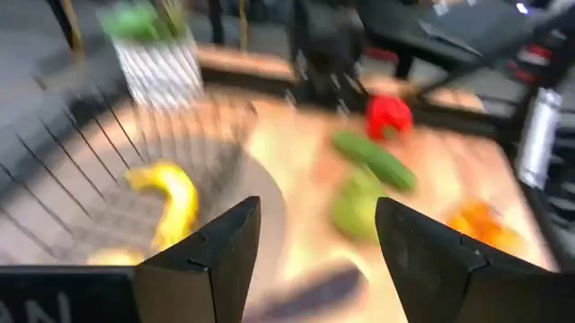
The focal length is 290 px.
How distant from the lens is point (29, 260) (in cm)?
32.9

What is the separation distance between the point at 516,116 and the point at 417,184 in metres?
0.237

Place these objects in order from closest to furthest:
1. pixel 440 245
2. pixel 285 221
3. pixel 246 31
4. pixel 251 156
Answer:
pixel 440 245 → pixel 285 221 → pixel 251 156 → pixel 246 31

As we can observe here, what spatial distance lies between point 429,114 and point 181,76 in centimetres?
47.9

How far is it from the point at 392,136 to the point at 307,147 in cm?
14.8

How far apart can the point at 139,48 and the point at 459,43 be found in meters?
0.697

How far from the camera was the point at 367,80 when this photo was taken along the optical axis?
2.168ft

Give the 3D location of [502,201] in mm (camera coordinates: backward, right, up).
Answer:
(-434, 321, -56)

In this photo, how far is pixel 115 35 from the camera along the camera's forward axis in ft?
1.587

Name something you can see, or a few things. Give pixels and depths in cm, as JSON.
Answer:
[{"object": "banana", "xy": [173, 202], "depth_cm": 36.8}, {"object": "cucumber", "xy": [375, 161], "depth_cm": 45.0}, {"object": "green pear", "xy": [353, 204], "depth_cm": 35.4}]

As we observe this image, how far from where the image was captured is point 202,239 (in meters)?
0.074

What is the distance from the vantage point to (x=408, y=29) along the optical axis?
773mm

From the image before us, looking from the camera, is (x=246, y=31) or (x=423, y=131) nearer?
(x=423, y=131)

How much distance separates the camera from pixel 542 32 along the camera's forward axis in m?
0.435

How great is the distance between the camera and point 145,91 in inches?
21.09

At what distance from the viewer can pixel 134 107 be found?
571 mm

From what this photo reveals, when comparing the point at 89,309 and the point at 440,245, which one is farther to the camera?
the point at 440,245

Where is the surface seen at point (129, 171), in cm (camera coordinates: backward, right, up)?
(-44.6, -24.7, -1.2)
